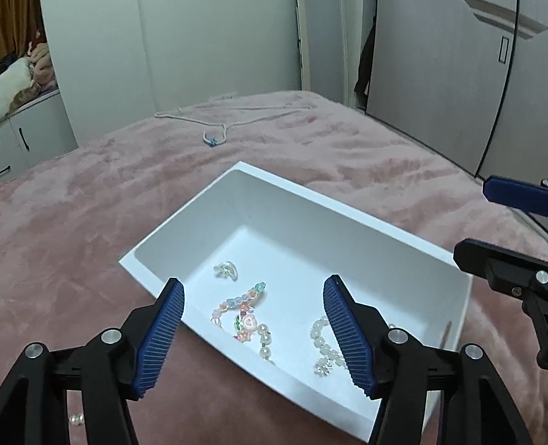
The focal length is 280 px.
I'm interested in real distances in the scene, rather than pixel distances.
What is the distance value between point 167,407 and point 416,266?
0.278 meters

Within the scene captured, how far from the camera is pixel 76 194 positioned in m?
0.417

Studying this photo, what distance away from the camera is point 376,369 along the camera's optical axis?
0.069m

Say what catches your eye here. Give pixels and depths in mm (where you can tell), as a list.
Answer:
- colourful bead bracelet (237, 303)
- white box (348, 212): 270 mm
- pearl bracelet (318, 340)
- thin necklace (221, 125)

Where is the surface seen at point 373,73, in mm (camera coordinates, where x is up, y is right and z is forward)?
(978, 681, 1586)

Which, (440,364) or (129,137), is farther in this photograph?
(129,137)

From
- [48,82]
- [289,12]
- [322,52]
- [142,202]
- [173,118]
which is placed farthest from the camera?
[322,52]

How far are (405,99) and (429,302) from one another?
163.5cm

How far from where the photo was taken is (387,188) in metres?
0.431

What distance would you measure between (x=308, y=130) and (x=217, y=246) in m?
0.347

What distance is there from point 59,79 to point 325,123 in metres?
0.992

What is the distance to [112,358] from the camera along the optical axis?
62mm

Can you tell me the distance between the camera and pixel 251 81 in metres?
1.313

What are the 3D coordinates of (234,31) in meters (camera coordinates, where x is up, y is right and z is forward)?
(0.899, -0.170, 1.087)

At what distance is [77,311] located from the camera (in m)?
0.270

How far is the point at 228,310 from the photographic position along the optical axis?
30.1cm

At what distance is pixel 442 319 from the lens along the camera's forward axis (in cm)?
23.6

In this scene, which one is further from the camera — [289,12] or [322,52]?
[322,52]
